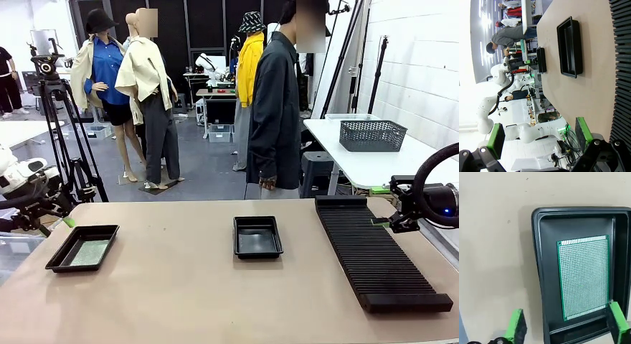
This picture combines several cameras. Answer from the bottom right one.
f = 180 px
Query: Which has the lower depth value, point (516, 338) or the green BCB at (584, 277)? Reply in plain English.
Result: Measured from the camera, the closer of point (516, 338) and the green BCB at (584, 277) is point (516, 338).
Query: ok so point (624, 251) and point (511, 199), which one is further away from the camera in this shot
Reply in plain English.
Result: Out of point (624, 251) and point (511, 199), the one further from the camera is point (624, 251).
Query: What's the range from the camera to point (510, 219) in centimetres? Reply in plain English.
Result: Measured from the camera, point (510, 219) is 19.3cm away.
Query: Next, the distance between point (536, 224) and the green BCB at (584, 277). Answer in centimetres. Reply in plain English.
Result: The direct distance between point (536, 224) and the green BCB at (584, 277) works out to 10.8cm.
Query: How far back from the lens is point (575, 343) in centimetres? Reply in plain English.
Result: In camera coordinates, point (575, 343) has a depth of 22.8cm.
